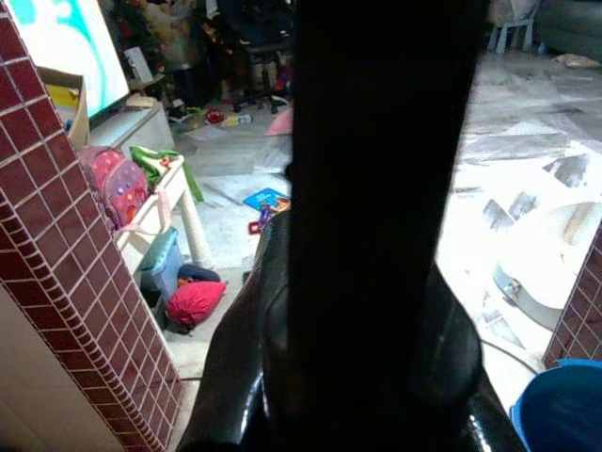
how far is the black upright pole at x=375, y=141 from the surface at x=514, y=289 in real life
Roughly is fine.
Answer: 116 cm
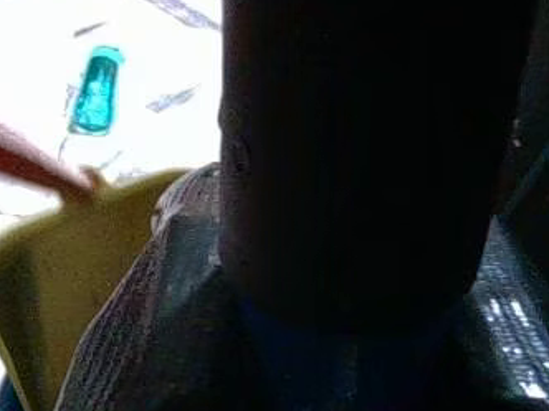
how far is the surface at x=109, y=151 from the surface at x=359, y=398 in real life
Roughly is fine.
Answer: 117 cm
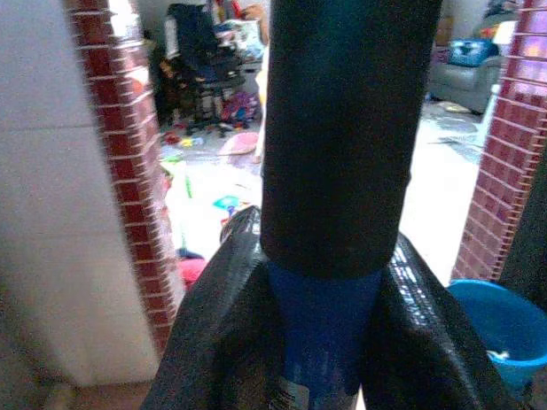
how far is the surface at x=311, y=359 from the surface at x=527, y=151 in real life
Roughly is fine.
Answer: 98 cm
